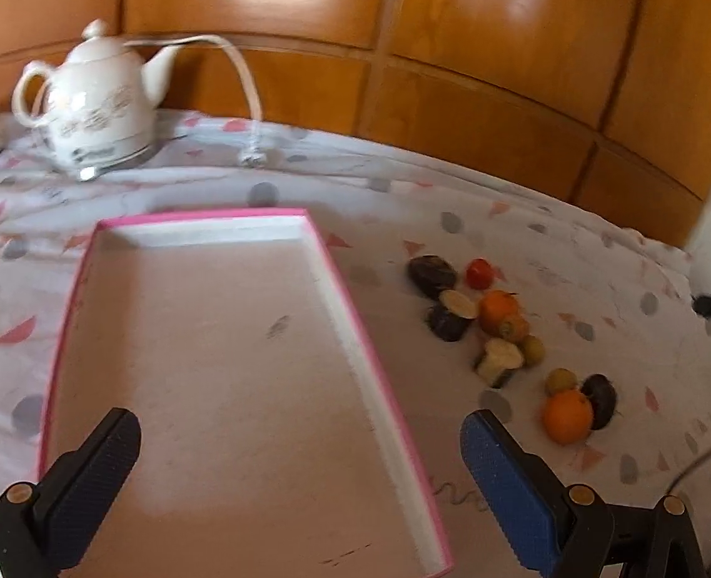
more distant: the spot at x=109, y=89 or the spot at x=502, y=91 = spot at x=502, y=91
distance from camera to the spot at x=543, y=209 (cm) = 55
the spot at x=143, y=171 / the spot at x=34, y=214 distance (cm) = 14
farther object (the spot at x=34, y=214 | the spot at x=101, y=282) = spot at x=34, y=214
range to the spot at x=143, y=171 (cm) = 37
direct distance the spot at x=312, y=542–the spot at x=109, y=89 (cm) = 47
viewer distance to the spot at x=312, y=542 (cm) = 16
